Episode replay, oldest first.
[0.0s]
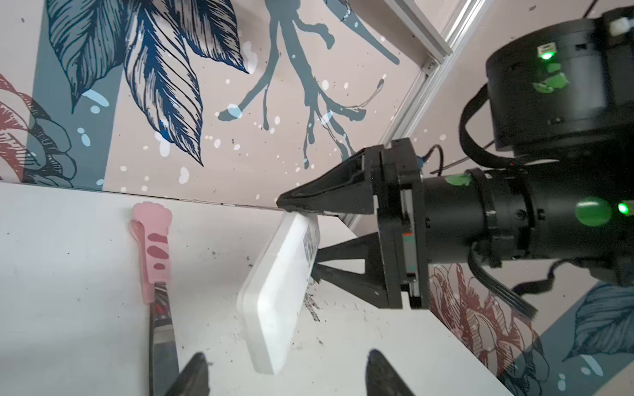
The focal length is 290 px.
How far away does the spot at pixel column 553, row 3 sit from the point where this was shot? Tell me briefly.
Its depth is about 558 mm.
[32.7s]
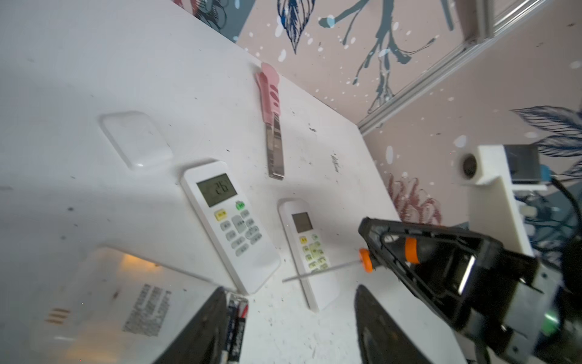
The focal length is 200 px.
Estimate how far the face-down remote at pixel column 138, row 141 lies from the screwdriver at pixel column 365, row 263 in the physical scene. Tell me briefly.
My estimate is 228 mm.
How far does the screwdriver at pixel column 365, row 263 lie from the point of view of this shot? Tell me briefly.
It's about 177 mm away.
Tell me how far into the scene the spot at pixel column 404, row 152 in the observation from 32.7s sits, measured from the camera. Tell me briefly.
721 mm, roughly.
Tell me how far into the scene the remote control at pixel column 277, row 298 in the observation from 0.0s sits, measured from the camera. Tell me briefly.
149 mm, roughly.
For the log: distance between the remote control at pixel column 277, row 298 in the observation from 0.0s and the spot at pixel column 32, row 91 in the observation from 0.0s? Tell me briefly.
My estimate is 383 mm.
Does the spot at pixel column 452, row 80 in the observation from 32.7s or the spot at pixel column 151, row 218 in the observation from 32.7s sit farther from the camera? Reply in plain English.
The spot at pixel column 452, row 80 in the observation from 32.7s, I'd say.
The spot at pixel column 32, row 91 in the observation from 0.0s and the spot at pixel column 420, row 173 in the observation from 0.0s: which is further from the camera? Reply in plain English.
The spot at pixel column 32, row 91 in the observation from 0.0s, by depth.
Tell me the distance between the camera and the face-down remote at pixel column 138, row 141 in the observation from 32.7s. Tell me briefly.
I'd say 187 mm.
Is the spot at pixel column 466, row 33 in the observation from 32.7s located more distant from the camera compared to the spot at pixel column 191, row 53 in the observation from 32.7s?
yes
